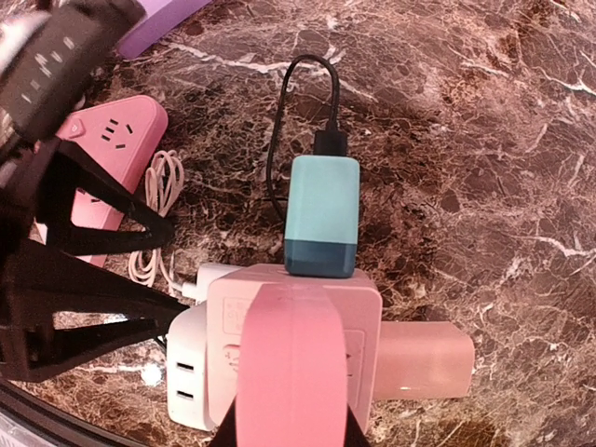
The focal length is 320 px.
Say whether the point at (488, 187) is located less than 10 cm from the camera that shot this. no
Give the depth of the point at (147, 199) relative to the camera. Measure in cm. That's 21.5 cm.
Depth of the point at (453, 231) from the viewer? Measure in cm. It's 21.2 cm away.
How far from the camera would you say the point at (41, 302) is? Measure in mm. About 76 mm.
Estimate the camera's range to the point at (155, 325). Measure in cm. The point at (155, 325) sits about 12.5 cm away.
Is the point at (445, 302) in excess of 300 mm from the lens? no
